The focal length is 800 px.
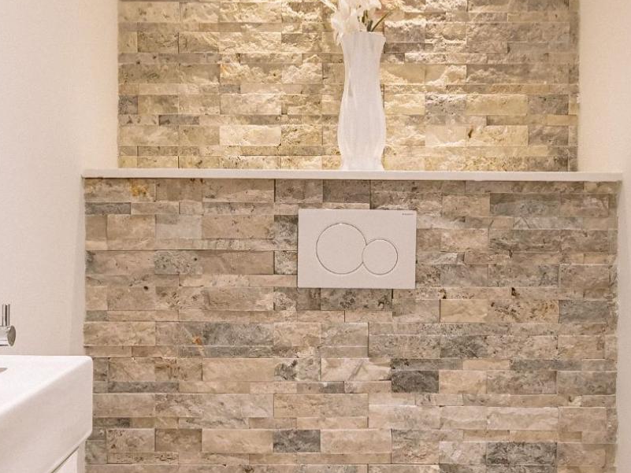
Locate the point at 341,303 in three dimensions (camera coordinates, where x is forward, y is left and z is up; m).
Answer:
(1.74, -0.06, -0.14)

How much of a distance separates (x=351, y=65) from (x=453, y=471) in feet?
3.09

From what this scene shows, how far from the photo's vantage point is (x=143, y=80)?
2021 millimetres

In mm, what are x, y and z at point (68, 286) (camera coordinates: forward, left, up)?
(1653, 501, -99)

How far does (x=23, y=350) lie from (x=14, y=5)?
594mm

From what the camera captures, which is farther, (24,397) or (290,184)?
(290,184)

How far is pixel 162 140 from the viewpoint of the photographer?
2031mm

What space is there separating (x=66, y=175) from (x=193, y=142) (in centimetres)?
46

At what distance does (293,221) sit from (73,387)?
2.59 feet

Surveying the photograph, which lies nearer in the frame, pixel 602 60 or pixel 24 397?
pixel 24 397

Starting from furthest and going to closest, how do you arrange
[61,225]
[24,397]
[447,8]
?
1. [447,8]
2. [61,225]
3. [24,397]

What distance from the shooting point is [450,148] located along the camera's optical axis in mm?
2018

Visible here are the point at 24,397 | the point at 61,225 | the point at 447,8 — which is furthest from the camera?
the point at 447,8

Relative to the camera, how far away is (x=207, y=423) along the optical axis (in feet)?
5.81

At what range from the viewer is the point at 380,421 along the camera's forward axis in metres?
1.76

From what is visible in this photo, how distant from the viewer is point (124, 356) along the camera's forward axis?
5.79 feet

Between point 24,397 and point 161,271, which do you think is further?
point 161,271

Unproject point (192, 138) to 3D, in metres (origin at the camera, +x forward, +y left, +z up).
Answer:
(2.03, 0.31, 0.25)

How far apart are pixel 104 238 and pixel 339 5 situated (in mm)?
752

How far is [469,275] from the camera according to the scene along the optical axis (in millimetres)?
1734

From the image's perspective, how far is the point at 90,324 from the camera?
69.2 inches

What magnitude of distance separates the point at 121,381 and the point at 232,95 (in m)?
0.75

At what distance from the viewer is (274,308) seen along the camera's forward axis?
5.74 ft
